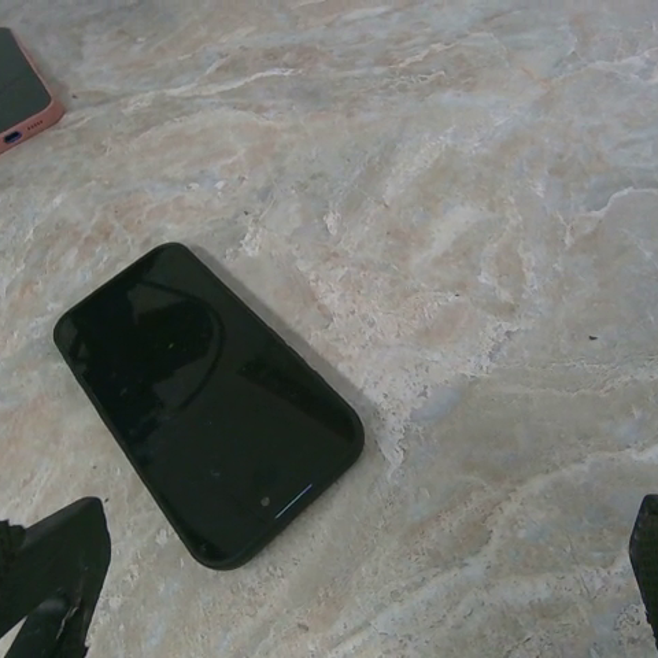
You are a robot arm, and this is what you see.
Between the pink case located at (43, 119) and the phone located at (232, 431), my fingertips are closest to the phone.
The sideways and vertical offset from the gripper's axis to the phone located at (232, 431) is 0.052 m left and 0.051 m down.
